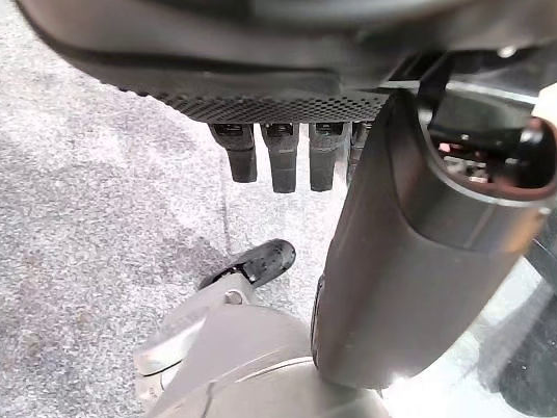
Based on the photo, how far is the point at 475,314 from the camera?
0.063 metres

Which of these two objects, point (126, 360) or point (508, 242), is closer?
point (508, 242)

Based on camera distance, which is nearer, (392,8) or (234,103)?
(392,8)

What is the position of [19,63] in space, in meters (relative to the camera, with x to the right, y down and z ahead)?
(-0.465, -0.261, 0.606)

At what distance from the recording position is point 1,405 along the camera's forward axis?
50.9 centimetres

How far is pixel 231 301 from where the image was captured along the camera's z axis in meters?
0.328

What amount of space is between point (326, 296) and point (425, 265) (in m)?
0.033

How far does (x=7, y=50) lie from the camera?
0.609m

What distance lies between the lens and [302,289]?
585mm

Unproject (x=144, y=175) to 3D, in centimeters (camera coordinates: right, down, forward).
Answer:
(-24.0, -6.0, 59.4)

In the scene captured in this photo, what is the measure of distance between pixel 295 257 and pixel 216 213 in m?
0.168

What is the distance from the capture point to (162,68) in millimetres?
55

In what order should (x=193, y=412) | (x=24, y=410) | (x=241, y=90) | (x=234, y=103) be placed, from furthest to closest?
(x=24, y=410) → (x=193, y=412) → (x=234, y=103) → (x=241, y=90)

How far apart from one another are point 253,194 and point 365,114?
1.750ft

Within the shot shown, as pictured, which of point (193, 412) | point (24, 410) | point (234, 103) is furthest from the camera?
point (24, 410)

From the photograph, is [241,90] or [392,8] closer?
[392,8]

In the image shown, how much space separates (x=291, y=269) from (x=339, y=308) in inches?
20.55

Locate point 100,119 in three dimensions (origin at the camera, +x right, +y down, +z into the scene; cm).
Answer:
(-32.1, -16.2, 60.2)

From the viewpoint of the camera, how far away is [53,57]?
615mm

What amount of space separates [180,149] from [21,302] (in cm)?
35.6

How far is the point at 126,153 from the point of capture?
0.598 meters

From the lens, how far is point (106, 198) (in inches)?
22.87
